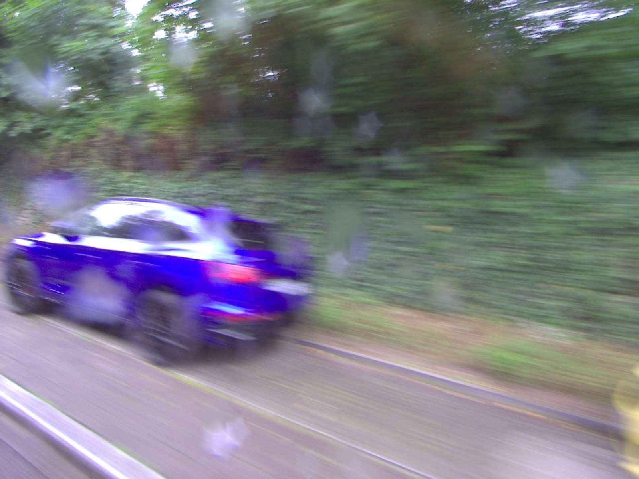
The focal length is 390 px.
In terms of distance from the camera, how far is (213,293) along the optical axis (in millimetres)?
3611

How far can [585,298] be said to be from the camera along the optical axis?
4.94 m

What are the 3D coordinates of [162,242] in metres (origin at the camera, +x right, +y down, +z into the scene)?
(-1.65, 0.04, 4.08)

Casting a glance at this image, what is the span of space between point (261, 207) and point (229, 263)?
3.92m

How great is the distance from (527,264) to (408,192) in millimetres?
1942

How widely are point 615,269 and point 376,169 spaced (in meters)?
3.56

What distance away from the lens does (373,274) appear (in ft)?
20.9

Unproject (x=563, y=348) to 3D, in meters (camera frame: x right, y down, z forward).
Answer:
(2.90, 1.25, 4.75)

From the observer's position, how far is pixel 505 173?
5.78m

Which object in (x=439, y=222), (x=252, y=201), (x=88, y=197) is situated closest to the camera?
(x=439, y=222)

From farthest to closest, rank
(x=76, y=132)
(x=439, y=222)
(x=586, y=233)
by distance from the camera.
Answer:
(x=76, y=132) > (x=439, y=222) > (x=586, y=233)

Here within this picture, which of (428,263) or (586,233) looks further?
(428,263)

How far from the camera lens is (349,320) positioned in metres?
5.70

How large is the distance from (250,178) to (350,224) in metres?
2.53

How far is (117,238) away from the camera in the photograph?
14.3 feet

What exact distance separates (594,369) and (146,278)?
4.86 meters

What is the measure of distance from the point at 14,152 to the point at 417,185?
46.9 feet

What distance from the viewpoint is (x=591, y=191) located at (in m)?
4.94

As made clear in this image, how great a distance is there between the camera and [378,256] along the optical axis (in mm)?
6377

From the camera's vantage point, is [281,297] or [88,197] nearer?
[281,297]

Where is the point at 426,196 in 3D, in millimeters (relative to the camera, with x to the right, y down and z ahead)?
(1610, -625, 6042)

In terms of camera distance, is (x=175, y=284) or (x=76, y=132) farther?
(x=76, y=132)

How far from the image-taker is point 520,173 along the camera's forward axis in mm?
5630
